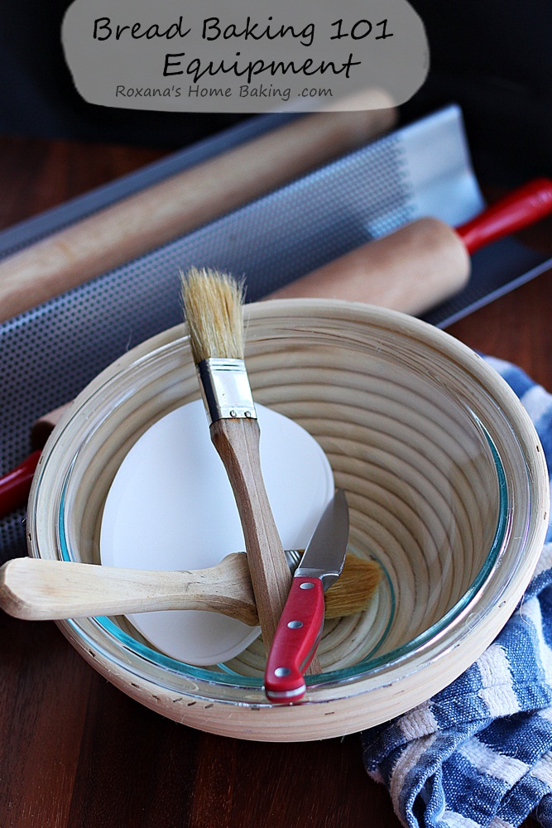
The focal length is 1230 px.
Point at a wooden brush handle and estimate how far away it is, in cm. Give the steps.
Pixel: (255, 518)
Edges: (233, 419), (268, 649)
Span in the image = sqrt((268 - 233)^2 + (649 - 419)^2) = 233 px
Real span: about 11.6 cm
Distance = focal length * real span / span in the image = 1230 * 11.6 / 233 = 61.2 cm
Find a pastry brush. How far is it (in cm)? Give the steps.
Pixel: (235, 430)
Edges: (202, 271), (268, 649)
Span in the image = sqrt((268 - 202)^2 + (649 - 271)^2) = 384 px
Real span: about 20.0 cm
Distance = focal length * real span / span in the image = 1230 * 20.0 / 384 = 64.1 cm
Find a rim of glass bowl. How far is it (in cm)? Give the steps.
Pixel: (319, 678)
Edges: (94, 648), (492, 569)
Span in the image = sqrt((492 - 94)^2 + (648 - 569)^2) = 406 px
Real span: about 18.3 cm
Distance = focal length * real span / span in the image = 1230 * 18.3 / 406 = 55.4 cm
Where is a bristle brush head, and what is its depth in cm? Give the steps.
Pixel: (213, 314)
Edges: (204, 268), (223, 357)
Span in the image = sqrt((223 - 204)^2 + (357 - 268)^2) = 91 px
Real span: about 4.9 cm
Distance = focal length * real span / span in the image = 1230 * 4.9 / 91 = 66.2 cm
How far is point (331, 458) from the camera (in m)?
0.708
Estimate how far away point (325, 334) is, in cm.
68.8
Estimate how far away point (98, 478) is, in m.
0.660
